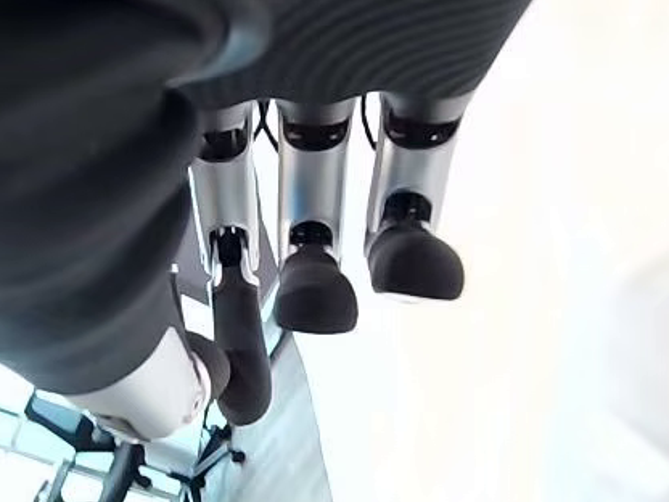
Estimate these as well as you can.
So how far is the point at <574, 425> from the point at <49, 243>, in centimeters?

about 26 centimeters

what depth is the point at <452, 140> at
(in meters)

about 0.14 meters

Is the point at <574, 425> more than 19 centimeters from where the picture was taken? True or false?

true

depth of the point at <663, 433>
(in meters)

about 0.22 meters

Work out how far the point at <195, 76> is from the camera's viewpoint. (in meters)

about 0.06 meters

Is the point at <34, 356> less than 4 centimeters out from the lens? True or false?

false

